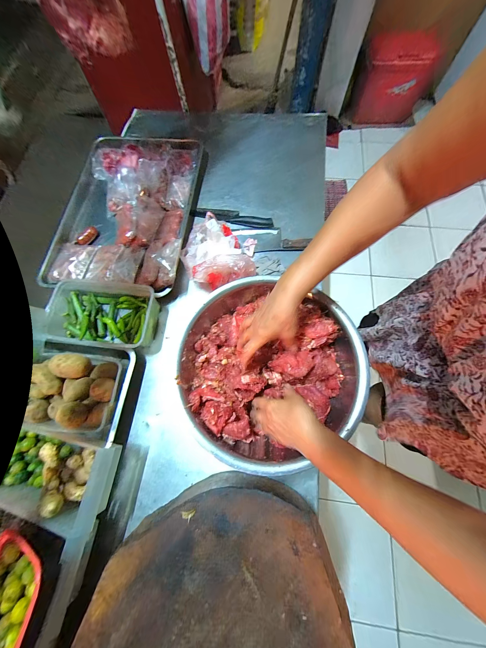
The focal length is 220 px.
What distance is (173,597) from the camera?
0.341 metres

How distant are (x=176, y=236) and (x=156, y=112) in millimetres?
658

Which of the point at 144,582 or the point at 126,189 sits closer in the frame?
the point at 144,582

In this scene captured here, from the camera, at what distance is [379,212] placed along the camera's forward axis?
11.07 inches

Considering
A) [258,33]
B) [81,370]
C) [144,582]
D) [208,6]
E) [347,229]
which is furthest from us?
[258,33]

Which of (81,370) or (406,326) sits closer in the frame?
(406,326)

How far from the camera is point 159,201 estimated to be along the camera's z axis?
0.646m

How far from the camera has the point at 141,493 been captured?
46.9cm

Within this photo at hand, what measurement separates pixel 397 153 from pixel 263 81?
2.406 metres

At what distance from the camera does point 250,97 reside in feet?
6.003

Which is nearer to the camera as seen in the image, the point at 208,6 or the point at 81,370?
the point at 81,370

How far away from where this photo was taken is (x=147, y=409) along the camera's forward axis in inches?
20.72

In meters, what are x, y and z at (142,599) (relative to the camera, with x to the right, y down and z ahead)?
(-0.159, 0.436, 0.341)

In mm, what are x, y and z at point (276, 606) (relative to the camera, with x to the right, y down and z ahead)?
(52, 433, 332)

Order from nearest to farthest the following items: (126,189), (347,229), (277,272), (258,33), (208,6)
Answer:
(347,229) < (277,272) < (126,189) < (208,6) < (258,33)

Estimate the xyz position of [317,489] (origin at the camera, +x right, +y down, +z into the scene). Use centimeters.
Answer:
(15.6, 34.8, 45.4)

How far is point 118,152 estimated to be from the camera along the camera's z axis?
2.410ft

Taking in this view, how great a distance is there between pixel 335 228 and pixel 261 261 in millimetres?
310

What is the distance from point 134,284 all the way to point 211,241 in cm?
22.4

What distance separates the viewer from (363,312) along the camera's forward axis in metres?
1.366

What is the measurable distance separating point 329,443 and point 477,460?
25.4cm

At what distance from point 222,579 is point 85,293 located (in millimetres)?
682

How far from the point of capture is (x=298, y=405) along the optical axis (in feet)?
1.139
